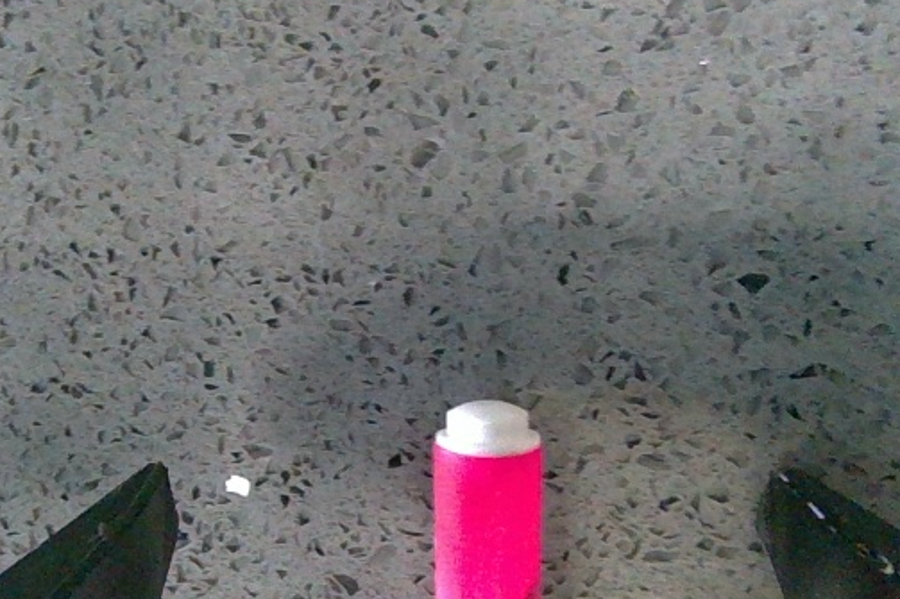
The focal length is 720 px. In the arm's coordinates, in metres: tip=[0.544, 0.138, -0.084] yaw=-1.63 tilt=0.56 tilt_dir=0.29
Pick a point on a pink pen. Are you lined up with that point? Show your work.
Pink pen: pixel (487, 449)
Going straight down, the gripper lands at: (453, 488)
Error right in the picture ≈ 0.006 m
Error up in the picture ≈ 0.007 m
Picture right, in the arm's axes = (cos(yaw), sin(yaw)) = (cos(-1.63), sin(-1.63)) = (-0.059, -0.998)
Picture up, in the arm's axes = (-sin(yaw), cos(yaw)) = (0.998, -0.059)
Move = error right × picture right + error up × picture up = 0.006 × (-0.059, -0.998) + 0.007 × (0.998, -0.059) = (0.007, -0.006) m
New position = tip + move = (0.544, 0.138) + (0.007, -0.006) = (0.551, 0.132) m
Distance to move = √(0.007² + (-0.006)²) = 0.009 m
Lined up (within 0.02 m)? 0.009 < 0.02, so yes
